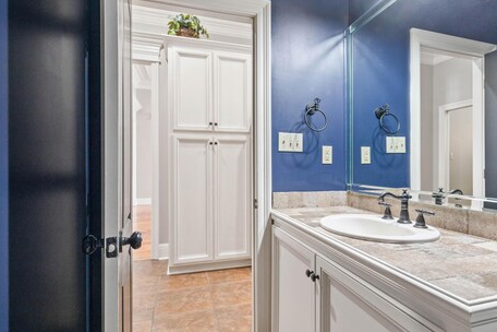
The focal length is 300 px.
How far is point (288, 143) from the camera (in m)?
1.80
